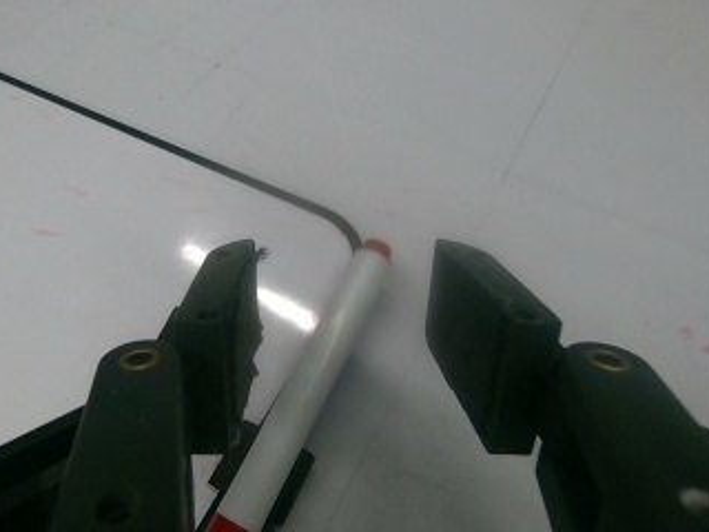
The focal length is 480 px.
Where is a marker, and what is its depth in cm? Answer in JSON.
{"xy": [251, 493], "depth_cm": 10.2}
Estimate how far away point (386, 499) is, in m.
0.111
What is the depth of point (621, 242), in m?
0.147
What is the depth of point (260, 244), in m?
0.145
